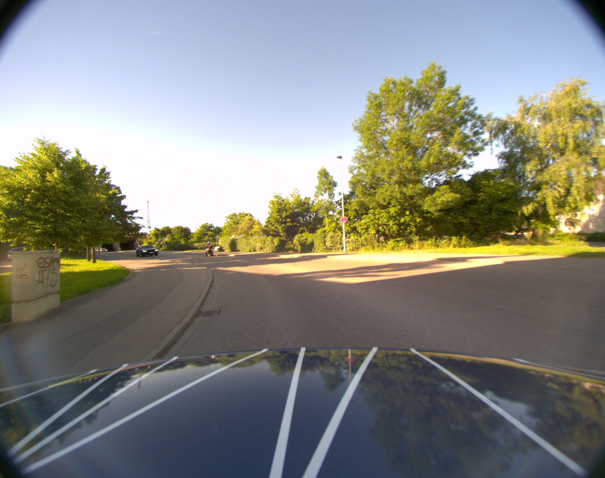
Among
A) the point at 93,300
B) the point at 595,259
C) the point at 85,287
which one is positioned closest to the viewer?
the point at 93,300

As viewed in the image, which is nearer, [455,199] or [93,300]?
[93,300]

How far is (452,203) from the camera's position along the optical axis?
14.5 meters

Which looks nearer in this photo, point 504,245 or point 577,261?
point 577,261

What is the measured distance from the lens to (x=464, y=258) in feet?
38.6

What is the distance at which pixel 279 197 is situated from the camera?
79.2 ft

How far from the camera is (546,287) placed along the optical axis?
565cm

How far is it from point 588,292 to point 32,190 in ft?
70.6

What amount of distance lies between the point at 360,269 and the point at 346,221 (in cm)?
926

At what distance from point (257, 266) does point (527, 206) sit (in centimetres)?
2058

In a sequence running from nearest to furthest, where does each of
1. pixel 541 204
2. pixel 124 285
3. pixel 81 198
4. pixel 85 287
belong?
pixel 85 287 < pixel 124 285 < pixel 81 198 < pixel 541 204

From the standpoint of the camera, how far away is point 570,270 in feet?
23.9

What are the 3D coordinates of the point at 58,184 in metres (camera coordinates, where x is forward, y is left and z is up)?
(11.31, 13.08, 3.04)

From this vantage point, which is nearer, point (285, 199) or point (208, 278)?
point (208, 278)

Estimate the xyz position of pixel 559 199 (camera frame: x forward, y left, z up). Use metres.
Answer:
(17.37, -20.92, 3.41)

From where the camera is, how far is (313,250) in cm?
2154

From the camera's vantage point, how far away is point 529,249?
1322 cm

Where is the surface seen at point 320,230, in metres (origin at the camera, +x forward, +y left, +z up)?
(21.28, -1.70, 1.08)

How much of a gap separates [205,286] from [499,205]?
69.3 ft

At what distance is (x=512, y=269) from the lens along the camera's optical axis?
810 centimetres

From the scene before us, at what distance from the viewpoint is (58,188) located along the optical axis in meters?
11.2

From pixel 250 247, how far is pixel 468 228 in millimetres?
24082

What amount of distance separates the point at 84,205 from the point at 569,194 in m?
34.4
